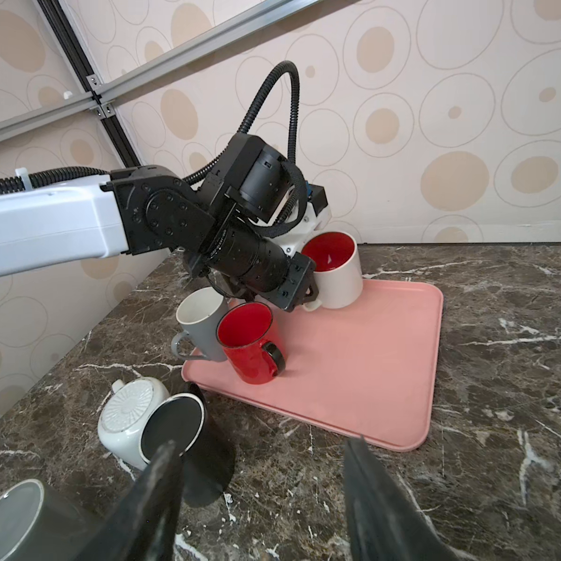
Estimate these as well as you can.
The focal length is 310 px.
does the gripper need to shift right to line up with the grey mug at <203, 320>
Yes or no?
No.
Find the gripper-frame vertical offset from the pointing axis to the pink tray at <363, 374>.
Move the gripper 8.5in down.
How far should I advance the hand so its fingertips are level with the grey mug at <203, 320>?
Approx. 13.0in.
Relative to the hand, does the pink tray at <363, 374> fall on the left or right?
Confirmed: right.
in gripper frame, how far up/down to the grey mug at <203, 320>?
It's 6.9in down in the gripper's frame.
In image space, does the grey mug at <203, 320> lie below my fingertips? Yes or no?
No.
